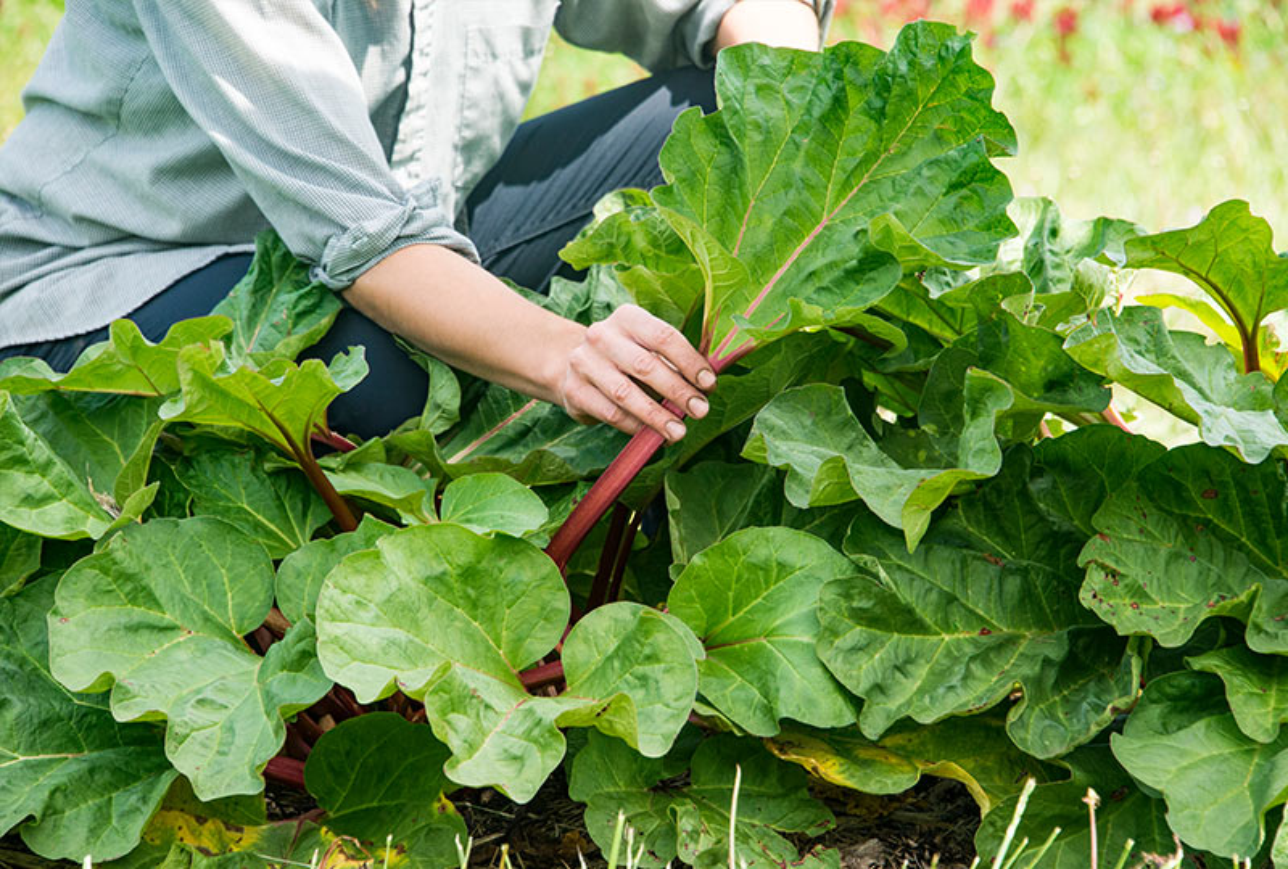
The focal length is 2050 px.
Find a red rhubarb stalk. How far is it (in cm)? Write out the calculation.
Location: (619, 477)
Edge pixels: (549, 555), (747, 343)
Size in pixels = sqrt((747 - 549)**2 + (555 - 343)**2) = 290 px
Real size ~ 23.5 cm
Distance = focal length * real size / size in pixels = 2050 * 23.5 / 290 = 166.1 cm
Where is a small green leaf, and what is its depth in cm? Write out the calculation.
Location: (187, 646)
Edge pixels: (103, 549), (274, 752)
Size in pixels = sqrt((274 - 103)**2 + (752 - 549)**2) = 265 px
Real size ~ 20.3 cm
Distance = focal length * real size / size in pixels = 2050 * 20.3 / 265 = 157.0 cm
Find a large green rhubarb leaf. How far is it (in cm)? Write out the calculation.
Location: (818, 184)
Edge pixels: (583, 264), (995, 113)
Size in pixels = sqrt((995 - 583)**2 + (264 - 113)**2) = 439 px
Real size ~ 35.8 cm
Distance = focal length * real size / size in pixels = 2050 * 35.8 / 439 = 167.2 cm
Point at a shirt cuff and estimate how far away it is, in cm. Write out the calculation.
Location: (390, 237)
Edge pixels: (309, 271), (446, 214)
Size in pixels = sqrt((446 - 309)**2 + (271 - 214)**2) = 148 px
Real size ~ 12.9 cm
Distance = focal length * real size / size in pixels = 2050 * 12.9 / 148 = 178.7 cm
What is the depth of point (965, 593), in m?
1.596
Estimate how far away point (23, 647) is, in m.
1.646
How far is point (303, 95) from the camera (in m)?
1.763
